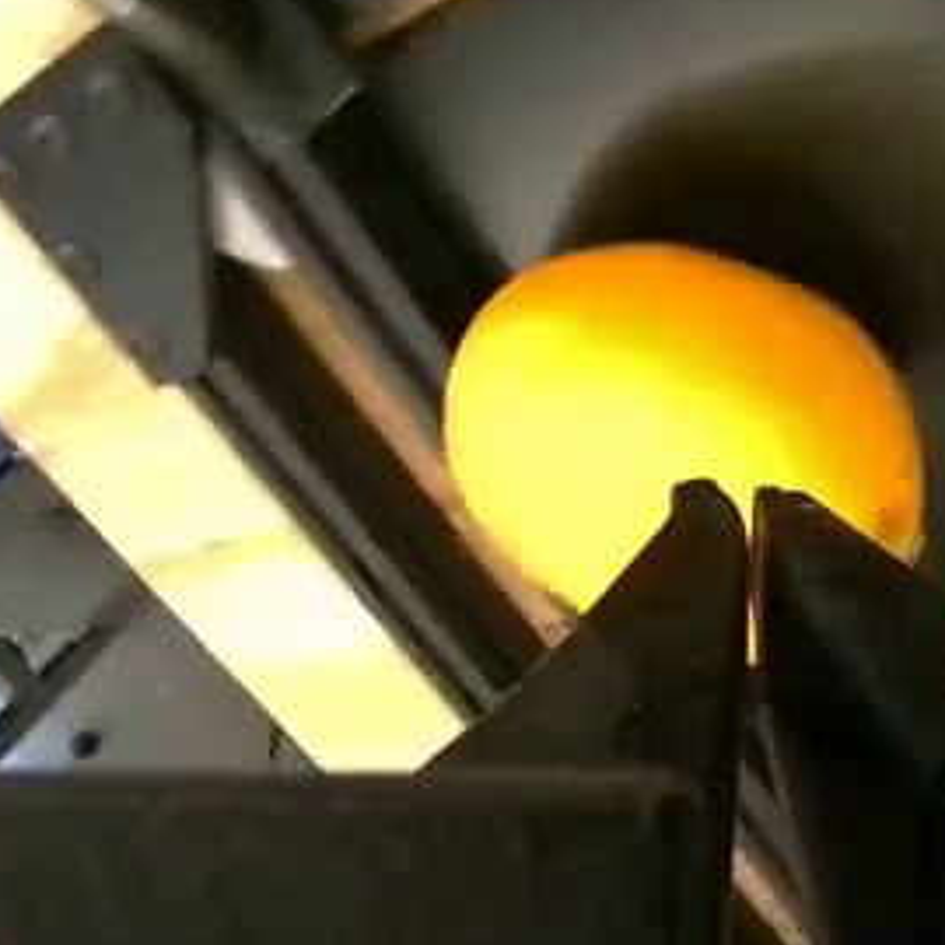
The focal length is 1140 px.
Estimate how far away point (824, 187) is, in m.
0.17
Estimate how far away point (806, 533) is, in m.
0.09
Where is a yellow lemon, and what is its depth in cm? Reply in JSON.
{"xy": [652, 372], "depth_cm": 14.7}
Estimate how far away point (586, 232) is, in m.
0.20
